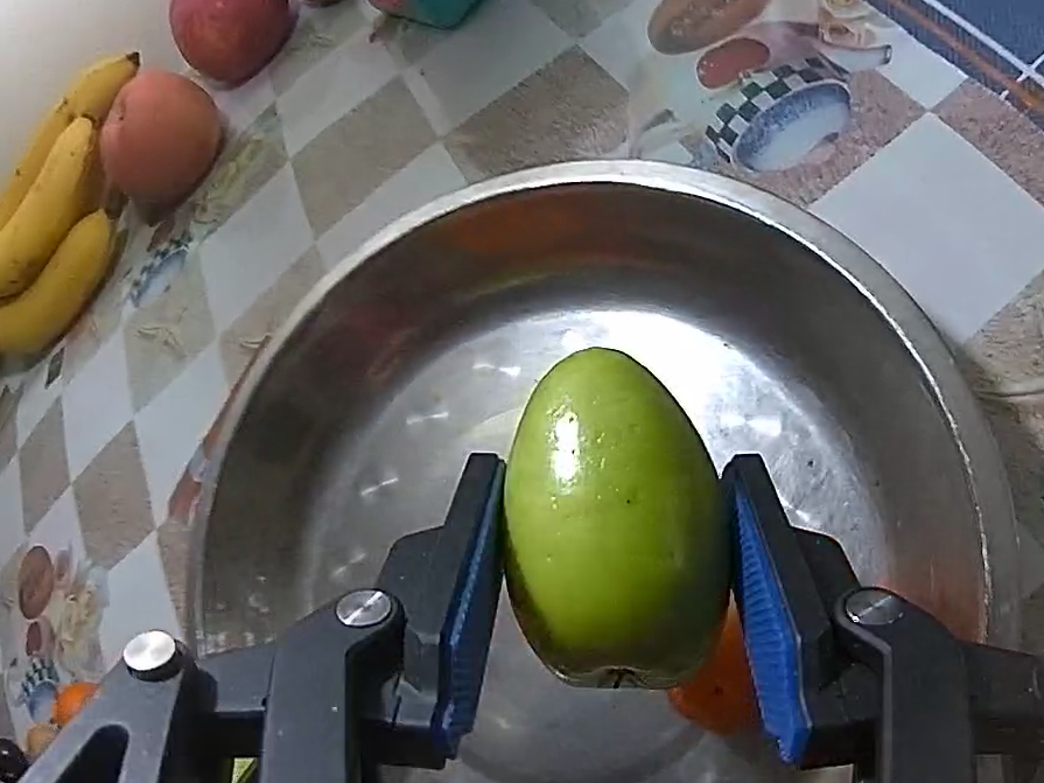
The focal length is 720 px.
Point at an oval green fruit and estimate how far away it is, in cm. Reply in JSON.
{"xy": [614, 508], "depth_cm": 9.5}
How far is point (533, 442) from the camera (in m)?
0.106
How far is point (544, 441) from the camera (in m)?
0.105
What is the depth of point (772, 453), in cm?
17.9
